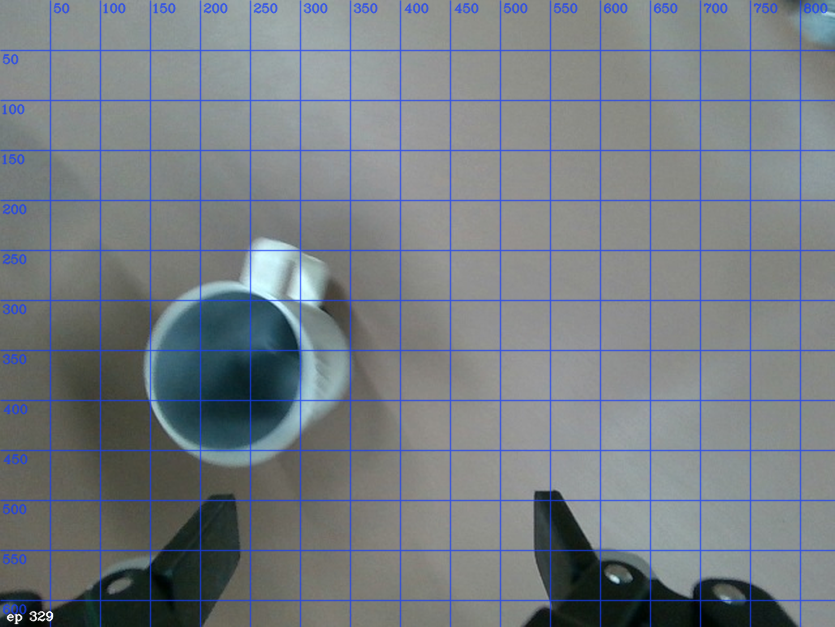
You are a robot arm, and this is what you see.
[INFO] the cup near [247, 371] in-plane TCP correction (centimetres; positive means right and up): (-9.4, +0.9)
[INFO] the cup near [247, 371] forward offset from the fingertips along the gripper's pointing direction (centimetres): 14.6
